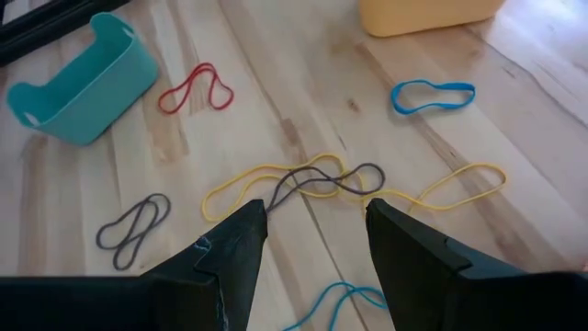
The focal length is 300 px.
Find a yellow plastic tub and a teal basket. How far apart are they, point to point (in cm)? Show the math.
Yellow plastic tub: at (392, 17), depth ≈ 29.2 cm
Teal basket: at (70, 108), depth ≈ 31.1 cm
Offset in the image plane ≈ 34.3 cm
Depth offset = 31.1 − 29.2 = 1.9 cm
Total distance = √(offset in the image plane² + depth offset²) = √(34.3² + 1.9²) = 34.4 cm
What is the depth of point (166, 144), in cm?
33.0
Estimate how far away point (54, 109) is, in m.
0.381
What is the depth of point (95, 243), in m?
0.298
